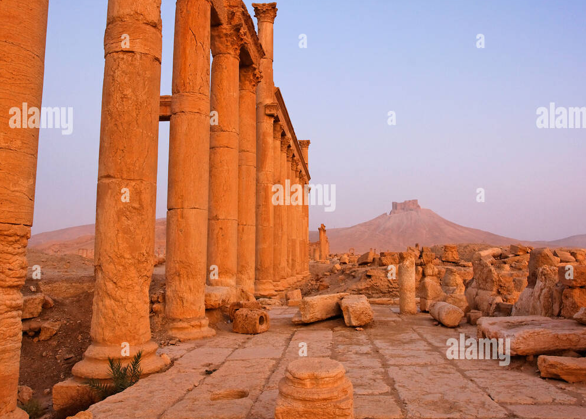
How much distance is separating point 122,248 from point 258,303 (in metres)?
6.51

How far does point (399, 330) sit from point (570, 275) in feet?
11.6

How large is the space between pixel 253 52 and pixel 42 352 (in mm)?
10531

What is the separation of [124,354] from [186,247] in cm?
307

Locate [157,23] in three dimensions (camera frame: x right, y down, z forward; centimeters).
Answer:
(-215, -296, 710)

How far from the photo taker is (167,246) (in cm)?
912

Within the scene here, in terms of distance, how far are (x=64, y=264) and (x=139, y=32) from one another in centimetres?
1422

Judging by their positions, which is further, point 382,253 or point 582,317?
point 382,253

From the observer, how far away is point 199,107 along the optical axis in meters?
9.38

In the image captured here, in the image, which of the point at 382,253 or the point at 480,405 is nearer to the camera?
the point at 480,405

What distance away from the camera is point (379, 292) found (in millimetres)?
17457

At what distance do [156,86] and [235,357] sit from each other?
4569 mm

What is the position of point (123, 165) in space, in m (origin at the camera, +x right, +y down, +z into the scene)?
(-2.52, -0.65, 6.57)

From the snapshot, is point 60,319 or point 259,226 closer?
point 60,319

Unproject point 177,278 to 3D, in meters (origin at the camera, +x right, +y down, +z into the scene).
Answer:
(-2.35, 1.40, 8.88)

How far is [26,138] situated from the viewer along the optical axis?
4441 mm

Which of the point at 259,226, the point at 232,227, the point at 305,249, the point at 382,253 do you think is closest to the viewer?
the point at 232,227

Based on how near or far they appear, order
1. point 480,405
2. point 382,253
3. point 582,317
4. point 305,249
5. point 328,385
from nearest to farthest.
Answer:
point 328,385
point 480,405
point 582,317
point 382,253
point 305,249

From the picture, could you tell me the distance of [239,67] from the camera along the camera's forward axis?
48.3 ft

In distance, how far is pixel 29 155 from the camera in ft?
14.9

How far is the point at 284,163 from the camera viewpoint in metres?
22.6

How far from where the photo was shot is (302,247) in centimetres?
2977

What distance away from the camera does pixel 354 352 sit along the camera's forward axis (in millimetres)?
7448
